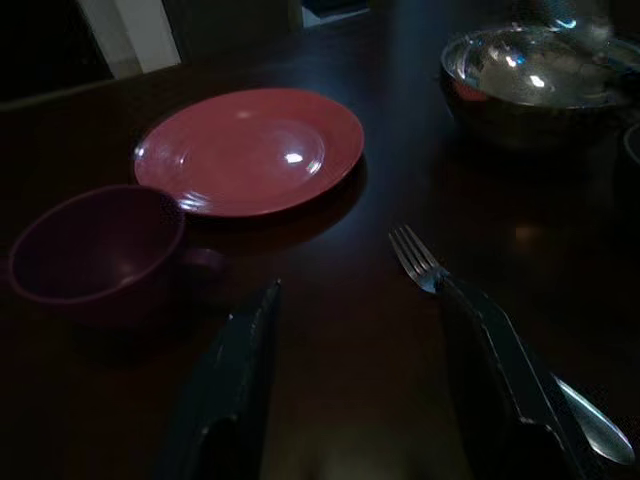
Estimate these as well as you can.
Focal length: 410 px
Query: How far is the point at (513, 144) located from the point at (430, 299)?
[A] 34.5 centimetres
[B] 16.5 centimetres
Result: [B] 16.5 centimetres
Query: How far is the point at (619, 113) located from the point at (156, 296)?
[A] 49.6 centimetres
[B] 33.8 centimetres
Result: [B] 33.8 centimetres
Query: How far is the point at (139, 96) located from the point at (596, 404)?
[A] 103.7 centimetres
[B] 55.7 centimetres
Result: [B] 55.7 centimetres
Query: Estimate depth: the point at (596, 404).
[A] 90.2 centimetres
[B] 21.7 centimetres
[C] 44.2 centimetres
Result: [B] 21.7 centimetres
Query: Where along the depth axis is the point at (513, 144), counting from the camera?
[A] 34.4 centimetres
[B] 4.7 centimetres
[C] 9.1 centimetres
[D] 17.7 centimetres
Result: [A] 34.4 centimetres
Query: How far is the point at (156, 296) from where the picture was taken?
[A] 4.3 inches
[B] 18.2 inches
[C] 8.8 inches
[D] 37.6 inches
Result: [C] 8.8 inches
